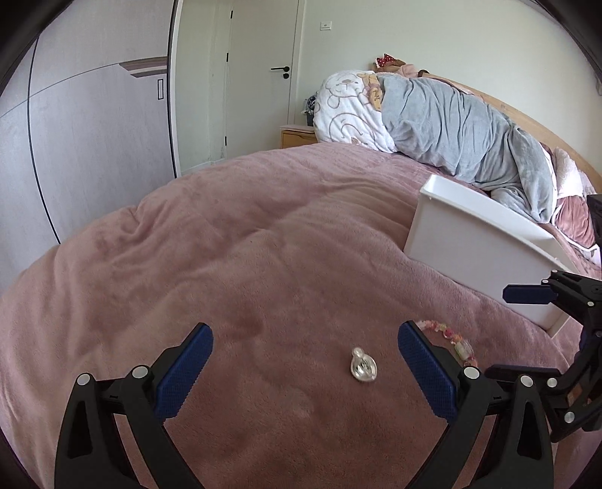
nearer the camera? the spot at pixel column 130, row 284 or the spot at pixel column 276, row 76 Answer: The spot at pixel column 130, row 284
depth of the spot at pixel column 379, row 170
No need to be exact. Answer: 570 millimeters
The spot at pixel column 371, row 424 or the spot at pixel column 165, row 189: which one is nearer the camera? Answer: The spot at pixel column 371, row 424
